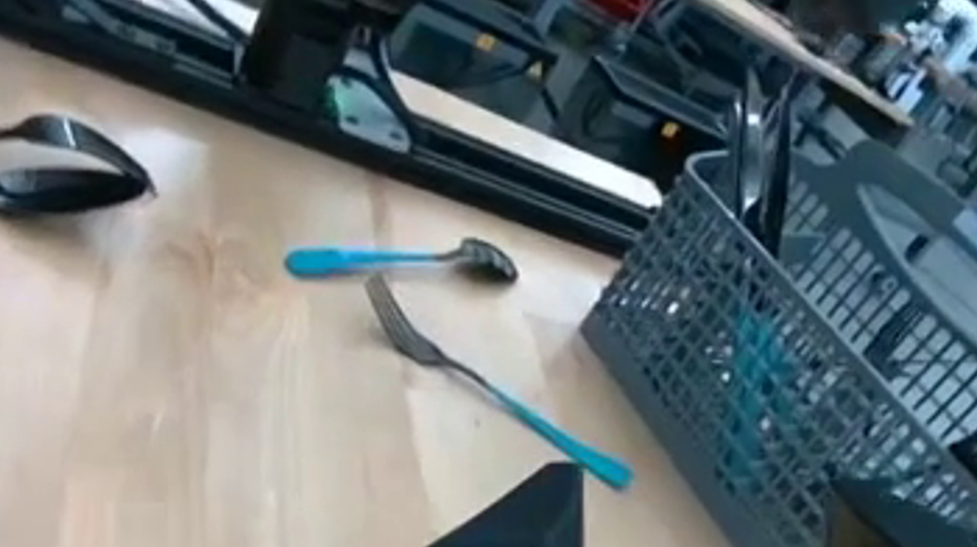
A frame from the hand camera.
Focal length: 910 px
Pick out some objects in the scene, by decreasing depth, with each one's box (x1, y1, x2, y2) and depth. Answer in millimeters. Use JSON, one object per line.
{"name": "spoon with blue handle", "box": [285, 237, 519, 285], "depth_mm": 570}
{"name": "spoon with blue handle", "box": [366, 276, 634, 488], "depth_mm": 474}
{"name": "blue utensil handle", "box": [285, 248, 438, 276], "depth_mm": 472}

